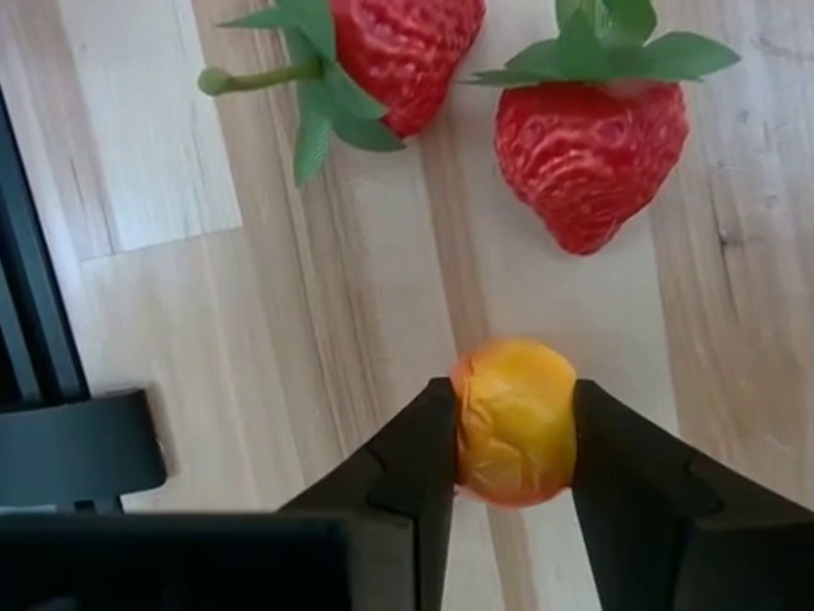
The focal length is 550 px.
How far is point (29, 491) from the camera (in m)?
0.141
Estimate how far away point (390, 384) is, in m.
0.126
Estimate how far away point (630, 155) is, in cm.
8.4
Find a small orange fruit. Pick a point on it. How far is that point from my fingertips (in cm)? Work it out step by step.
Where the fingertips would meet: at (513, 403), depth ≈ 10.9 cm
Small orange fruit: at (514, 421), depth ≈ 9.4 cm
Ahead = object depth - fingertip depth = 9.4 - 10.9 = -1.5 cm
Right of the fingertips ≈ -0.1 cm
Down from the fingertips ≈ 0.1 cm
Total distance = √(ahead² + right² + down²) = √((-1.5)² + (-0.1)² + 0.1²) = 1.5 cm
